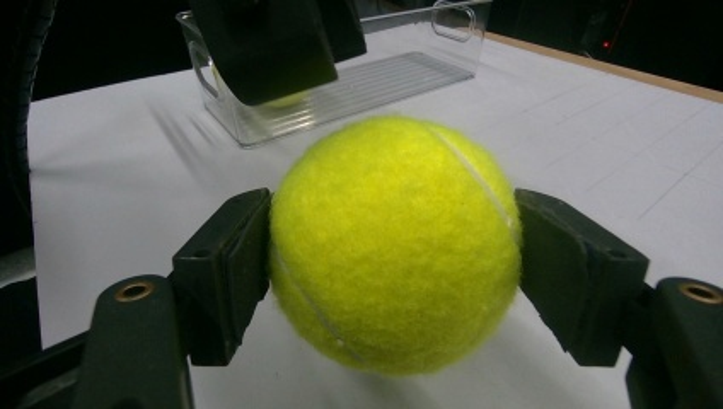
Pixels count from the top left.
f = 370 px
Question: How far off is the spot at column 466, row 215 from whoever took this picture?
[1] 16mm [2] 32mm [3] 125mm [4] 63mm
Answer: 4

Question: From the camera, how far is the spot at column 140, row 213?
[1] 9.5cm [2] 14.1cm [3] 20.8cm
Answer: 3

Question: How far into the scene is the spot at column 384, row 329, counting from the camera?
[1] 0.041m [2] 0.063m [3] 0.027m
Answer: 2

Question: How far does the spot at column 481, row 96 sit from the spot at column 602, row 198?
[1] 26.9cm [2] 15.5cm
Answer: 2

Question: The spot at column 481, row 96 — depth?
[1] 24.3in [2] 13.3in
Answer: 2

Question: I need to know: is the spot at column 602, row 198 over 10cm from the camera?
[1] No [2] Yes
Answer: 2

